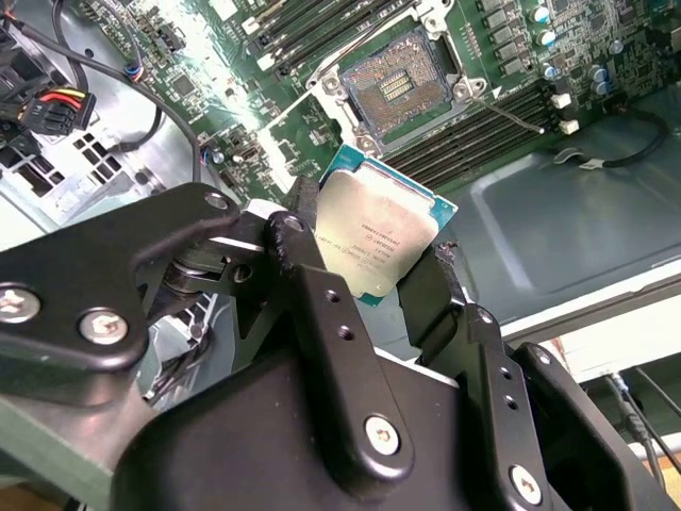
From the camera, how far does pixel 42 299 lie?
60 mm

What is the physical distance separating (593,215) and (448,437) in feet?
0.683

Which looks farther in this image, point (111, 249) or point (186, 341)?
point (186, 341)

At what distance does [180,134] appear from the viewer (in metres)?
0.313

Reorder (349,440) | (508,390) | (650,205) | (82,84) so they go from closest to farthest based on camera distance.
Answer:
(349,440)
(508,390)
(650,205)
(82,84)

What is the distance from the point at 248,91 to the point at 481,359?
9.67 inches

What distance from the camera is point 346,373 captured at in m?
0.070

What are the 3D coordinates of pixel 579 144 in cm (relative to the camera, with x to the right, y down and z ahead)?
(16.3, -7.4, 28.3)

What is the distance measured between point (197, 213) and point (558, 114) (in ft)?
0.866

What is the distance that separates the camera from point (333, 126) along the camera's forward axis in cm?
29.3

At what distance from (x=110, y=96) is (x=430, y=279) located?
27.7 cm

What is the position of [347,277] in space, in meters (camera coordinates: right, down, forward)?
(0.003, 0.009, 0.155)

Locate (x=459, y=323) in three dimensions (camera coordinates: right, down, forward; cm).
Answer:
(3.4, 2.0, 11.8)

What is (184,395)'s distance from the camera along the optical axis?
315mm

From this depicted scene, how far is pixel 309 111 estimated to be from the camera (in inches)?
11.34

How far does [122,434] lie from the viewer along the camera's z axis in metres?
0.060

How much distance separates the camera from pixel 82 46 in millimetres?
276

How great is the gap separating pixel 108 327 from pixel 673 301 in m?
0.217

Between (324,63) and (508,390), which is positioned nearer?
(508,390)

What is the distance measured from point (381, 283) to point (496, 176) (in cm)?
19.5

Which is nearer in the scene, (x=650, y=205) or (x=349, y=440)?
(x=349, y=440)

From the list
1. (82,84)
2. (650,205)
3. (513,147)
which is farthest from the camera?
(513,147)

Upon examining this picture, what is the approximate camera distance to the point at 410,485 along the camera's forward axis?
2.51 inches
